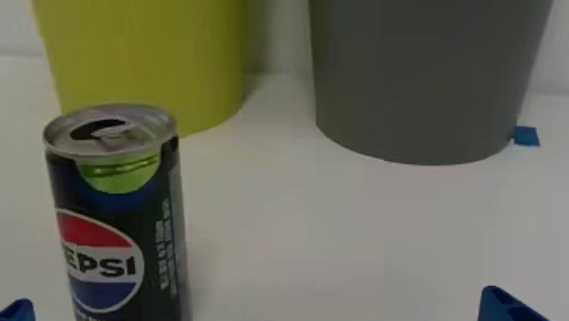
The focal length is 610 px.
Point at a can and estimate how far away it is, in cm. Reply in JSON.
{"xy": [115, 191], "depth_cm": 22.3}
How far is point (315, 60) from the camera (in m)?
0.468
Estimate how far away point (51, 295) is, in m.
0.301
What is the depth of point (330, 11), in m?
0.418
